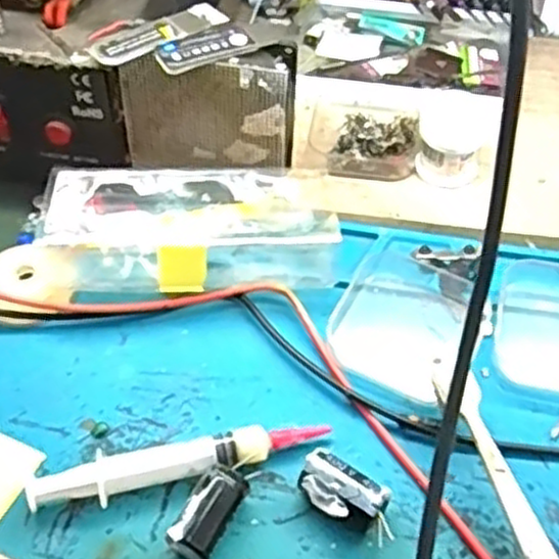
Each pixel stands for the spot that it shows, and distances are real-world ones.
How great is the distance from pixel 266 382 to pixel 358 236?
3.71 inches

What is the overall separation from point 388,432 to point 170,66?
184mm

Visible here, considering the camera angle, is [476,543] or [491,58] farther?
[491,58]

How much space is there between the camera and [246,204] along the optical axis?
36.0 centimetres

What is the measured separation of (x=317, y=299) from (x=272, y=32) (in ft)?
0.428

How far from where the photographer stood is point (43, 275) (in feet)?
1.200

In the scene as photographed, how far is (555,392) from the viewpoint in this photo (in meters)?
0.331

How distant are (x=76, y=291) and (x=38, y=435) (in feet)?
0.226

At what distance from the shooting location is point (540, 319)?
0.354 meters

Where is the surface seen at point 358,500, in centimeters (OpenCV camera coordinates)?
(2.9, 8.1, 28.9)

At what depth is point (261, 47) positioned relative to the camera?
356 millimetres

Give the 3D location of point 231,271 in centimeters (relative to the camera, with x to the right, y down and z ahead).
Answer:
(-2.3, -0.4, 37.9)

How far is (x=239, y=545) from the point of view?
11.64 inches

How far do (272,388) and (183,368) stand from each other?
40 millimetres

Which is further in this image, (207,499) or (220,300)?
(220,300)

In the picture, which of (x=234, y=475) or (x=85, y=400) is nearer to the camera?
(x=234, y=475)

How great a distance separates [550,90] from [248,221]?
243 mm

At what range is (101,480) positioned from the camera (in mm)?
300

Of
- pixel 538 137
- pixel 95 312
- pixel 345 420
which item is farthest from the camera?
pixel 538 137

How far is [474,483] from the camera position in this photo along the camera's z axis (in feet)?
1.010

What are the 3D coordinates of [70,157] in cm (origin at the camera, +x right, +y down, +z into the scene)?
(-10.5, -6.1, 39.3)

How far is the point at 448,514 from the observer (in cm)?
30.0

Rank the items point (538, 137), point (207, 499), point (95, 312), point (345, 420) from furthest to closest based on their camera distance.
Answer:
point (538, 137) > point (95, 312) > point (345, 420) > point (207, 499)
